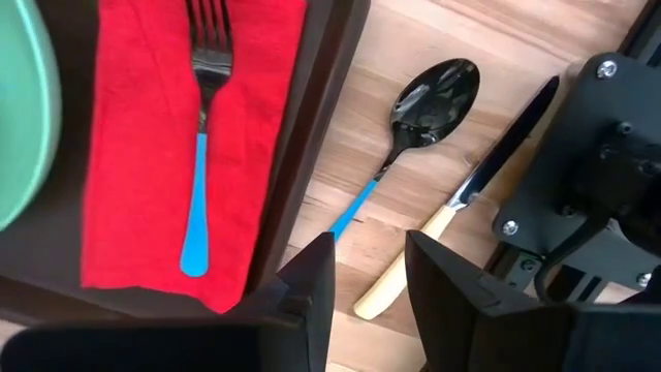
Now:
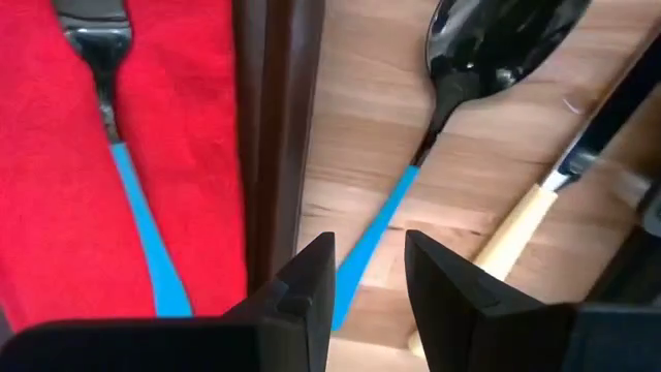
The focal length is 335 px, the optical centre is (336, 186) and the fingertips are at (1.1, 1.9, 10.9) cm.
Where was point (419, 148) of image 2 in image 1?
[379, 171]
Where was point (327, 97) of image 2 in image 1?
[332, 132]
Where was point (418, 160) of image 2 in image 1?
[377, 178]
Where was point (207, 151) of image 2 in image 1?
[254, 149]
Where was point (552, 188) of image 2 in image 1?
[455, 209]
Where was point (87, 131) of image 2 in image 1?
[185, 123]
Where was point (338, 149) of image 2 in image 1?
[332, 163]
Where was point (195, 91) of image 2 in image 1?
[259, 113]
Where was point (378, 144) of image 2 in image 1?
[356, 164]
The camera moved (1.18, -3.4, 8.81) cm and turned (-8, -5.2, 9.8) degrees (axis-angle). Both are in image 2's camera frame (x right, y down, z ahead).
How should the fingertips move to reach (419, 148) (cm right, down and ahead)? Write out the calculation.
Match in image 1: (379, 171)
Lens distortion: small
With the camera's turn undone = (379, 171) rotated by (8, 5.2, -9.8) degrees = (404, 113)
Parallax in y = 113 - 148 = -35 px
Pixels from centre = 113 - 186 = -73 px
Depth = (focal length * move down - pixels from centre * move ahead) / parallax = (335 * (-3.4) - (-73) * 8.81) / (-35) = (-1139 - (-643.13)) / (-35) = -495.87 / (-35) = 14.2 cm
Right of the camera = (x - centre x) * depth / focal length = (419 - 336) * 14.2 / 335 = 3.5 cm
Down from the camera = (y - centre y) * depth / focal length = (148 - 186) * 14.2 / 335 = -1.6 cm
From the fingertips = (right, down, depth) - fingertips = (3.5, -1.6, 14.2) - (1.1, 1.9, 10.9) = (2.4, -3.5, 3.3) cm
Between the fingers? no
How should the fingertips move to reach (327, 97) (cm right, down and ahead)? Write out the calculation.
Match in image 1: (332, 132)
Lens distortion: small
With the camera's turn undone = (332, 132) rotated by (8, 5.2, -9.8) degrees = (349, 82)
Parallax in x = 349 - 327 = 22 px
Pixels from centre = 349 - 336 = 13 px
Depth = (focal length * move right - pixels from centre * move ahead) / parallax = (335 * 1.18 - 13 * 8.81) / 22 = (395.3 - 114.53) / 22 = 280.77 / 22 = 12.8 cm
Right of the camera = (x - centre x) * depth / focal length = (327 - 336) * 12.8 / 335 = -0.3 cm
Down from the camera = (y - centre y) * depth / focal length = (97 - 186) * 12.8 / 335 = -3.4 cm
From the fingertips = (right, down, depth) - fingertips = (-0.3, -3.4, 12.8) - (1.1, 1.9, 10.9) = (-1.4, -5.3, 1.9) cm
Between the fingers? no
